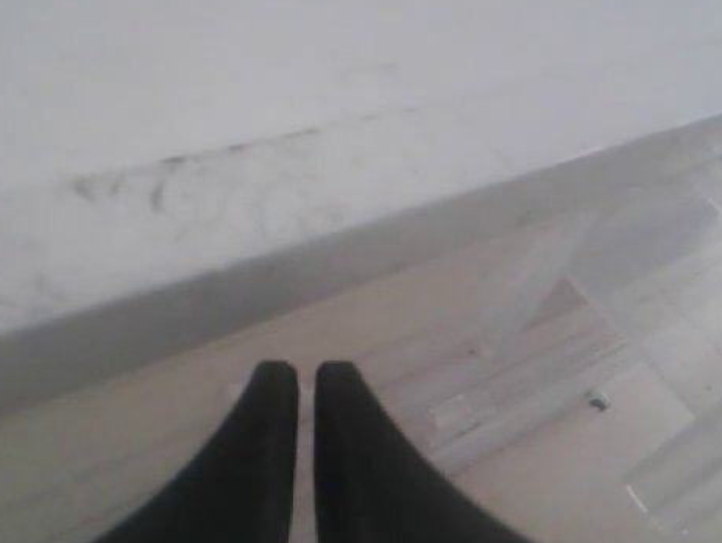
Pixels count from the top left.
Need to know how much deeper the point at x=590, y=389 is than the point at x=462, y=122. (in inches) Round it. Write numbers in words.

Eleven inches.

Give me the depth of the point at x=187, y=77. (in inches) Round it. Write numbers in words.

Five inches.

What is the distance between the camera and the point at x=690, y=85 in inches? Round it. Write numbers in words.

Seven inches.

